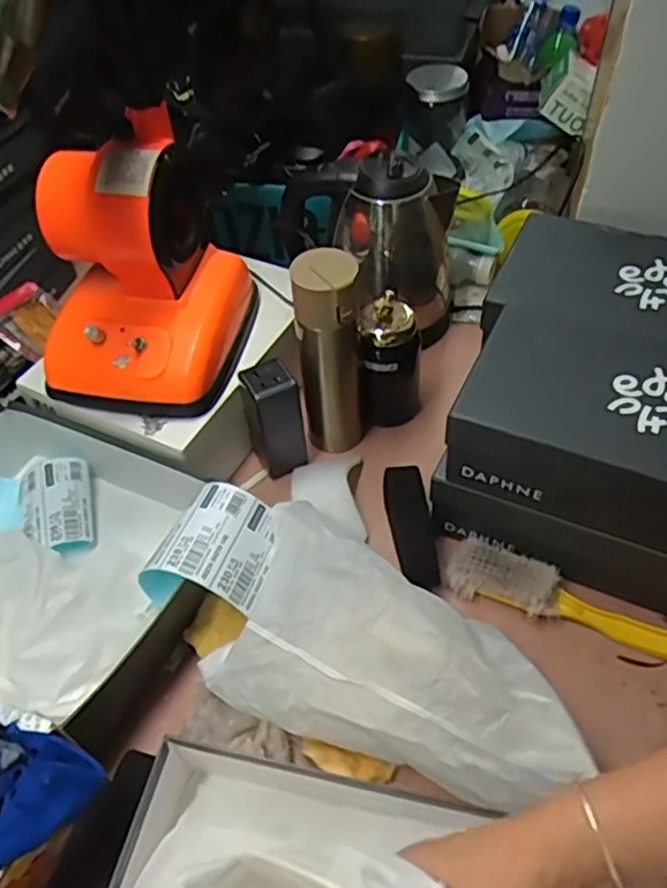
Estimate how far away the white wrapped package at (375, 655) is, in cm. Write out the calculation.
Edges: (253, 604), (595, 766)
True size ≈ 32.0 cm
Size in the image = √((595 - 253)² + (766 - 604)²) = 378 px
Focal length ≈ 700 px
Depth = focal length × true size / size in the image = 700 × 32.0 / 378 = 59.3 cm
